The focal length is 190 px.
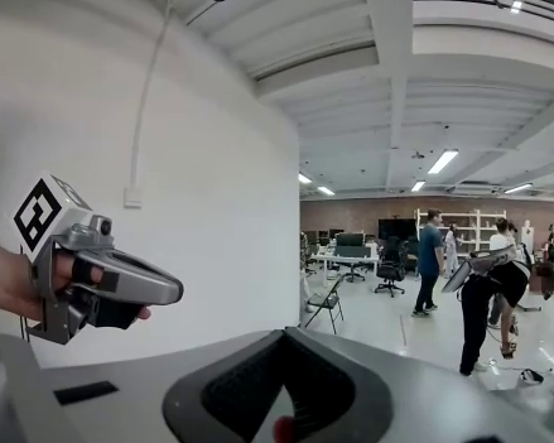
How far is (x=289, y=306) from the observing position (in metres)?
2.236

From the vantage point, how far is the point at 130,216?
2.664ft

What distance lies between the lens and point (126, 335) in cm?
71.6

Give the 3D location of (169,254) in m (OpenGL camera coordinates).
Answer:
(-0.602, -0.176, -0.990)

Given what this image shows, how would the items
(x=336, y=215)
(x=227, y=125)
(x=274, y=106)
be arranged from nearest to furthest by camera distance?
(x=227, y=125)
(x=274, y=106)
(x=336, y=215)

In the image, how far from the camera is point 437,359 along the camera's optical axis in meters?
1.409

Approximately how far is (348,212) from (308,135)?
2831 millimetres

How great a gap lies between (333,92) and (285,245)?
1801 millimetres

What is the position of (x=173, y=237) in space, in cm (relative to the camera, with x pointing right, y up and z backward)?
(-58.7, -8.6, -101.6)

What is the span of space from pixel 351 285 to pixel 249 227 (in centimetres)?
373.7

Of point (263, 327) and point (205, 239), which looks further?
point (263, 327)

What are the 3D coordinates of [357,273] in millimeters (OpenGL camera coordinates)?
(2310, -1470, -5052)

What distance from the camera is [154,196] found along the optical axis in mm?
926

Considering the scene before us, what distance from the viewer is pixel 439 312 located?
2.411 metres

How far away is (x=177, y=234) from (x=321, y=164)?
369.6 centimetres

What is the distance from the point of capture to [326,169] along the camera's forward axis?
439.0 centimetres

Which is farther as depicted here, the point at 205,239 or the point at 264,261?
the point at 264,261

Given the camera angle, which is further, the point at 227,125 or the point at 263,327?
the point at 263,327

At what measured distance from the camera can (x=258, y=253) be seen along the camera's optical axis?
1.717 meters

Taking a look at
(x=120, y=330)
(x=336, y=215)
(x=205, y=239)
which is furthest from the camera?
(x=336, y=215)

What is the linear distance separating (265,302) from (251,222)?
0.802 m

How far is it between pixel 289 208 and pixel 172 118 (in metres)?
1.570

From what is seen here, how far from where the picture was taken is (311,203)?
5298mm
